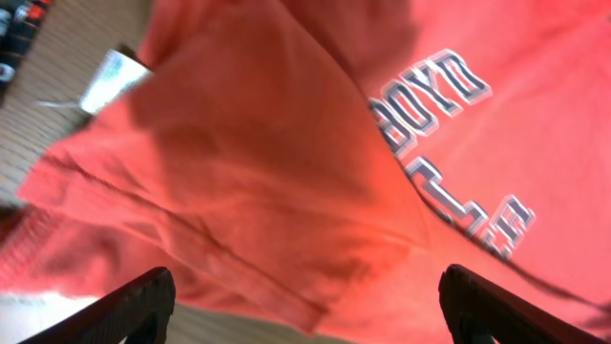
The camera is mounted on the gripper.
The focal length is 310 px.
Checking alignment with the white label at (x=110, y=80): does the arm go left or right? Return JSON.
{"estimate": "left"}
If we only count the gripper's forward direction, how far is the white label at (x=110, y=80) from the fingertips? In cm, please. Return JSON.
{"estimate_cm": 8.1}
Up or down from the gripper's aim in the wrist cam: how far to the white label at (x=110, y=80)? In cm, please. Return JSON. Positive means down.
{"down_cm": -4.7}
